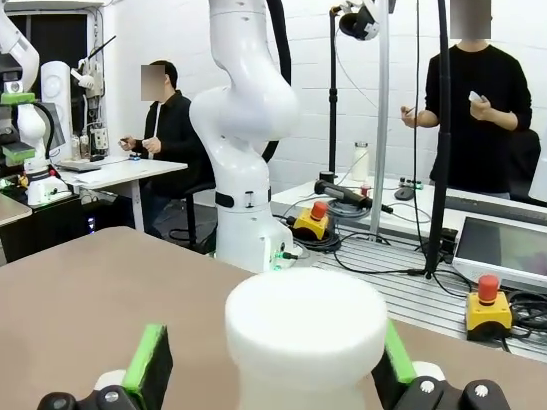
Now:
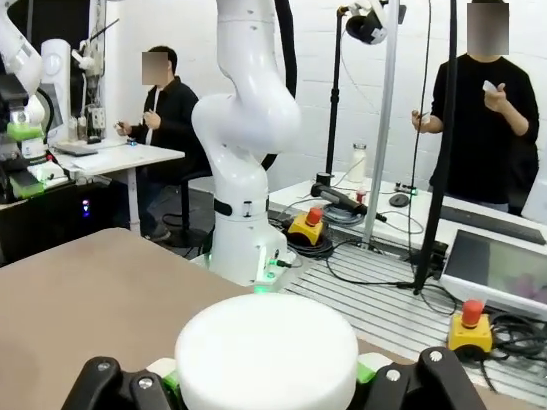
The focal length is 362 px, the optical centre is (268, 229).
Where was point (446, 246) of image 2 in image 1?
[455, 232]
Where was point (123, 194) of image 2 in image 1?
[128, 209]
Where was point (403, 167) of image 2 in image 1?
[404, 168]
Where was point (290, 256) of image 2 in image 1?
[297, 250]
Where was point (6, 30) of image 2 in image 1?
[3, 24]
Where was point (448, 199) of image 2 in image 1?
[451, 191]
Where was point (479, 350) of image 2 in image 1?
[499, 327]
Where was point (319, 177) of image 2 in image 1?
[322, 175]
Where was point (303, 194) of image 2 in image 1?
[307, 194]
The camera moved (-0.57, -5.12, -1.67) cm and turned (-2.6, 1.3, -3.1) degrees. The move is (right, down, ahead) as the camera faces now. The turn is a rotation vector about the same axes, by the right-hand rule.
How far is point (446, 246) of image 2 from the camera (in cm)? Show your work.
In image 1: (455, 232)
Lens distortion: too large to triangulate
Estimated depth: about 87.3 cm
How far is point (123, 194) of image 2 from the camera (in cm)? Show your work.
In image 1: (128, 209)
Lens distortion: too large to triangulate
Estimated depth: about 214.3 cm
